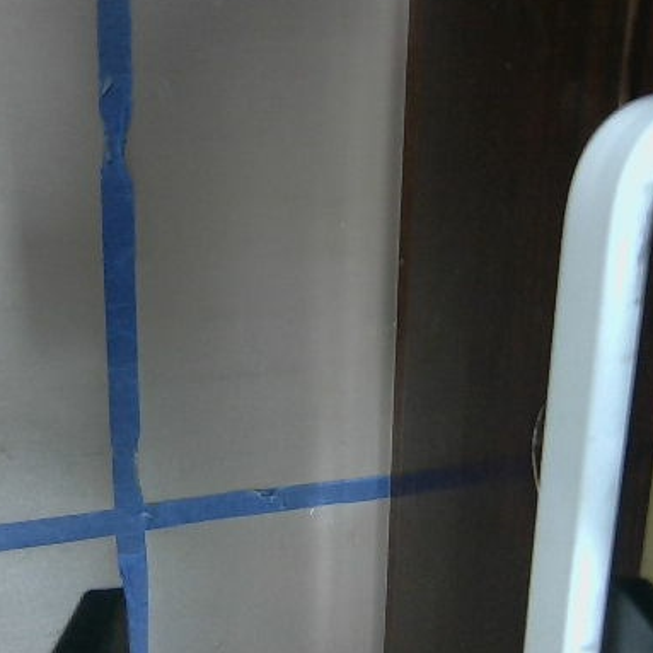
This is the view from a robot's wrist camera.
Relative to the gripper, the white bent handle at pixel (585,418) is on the right.
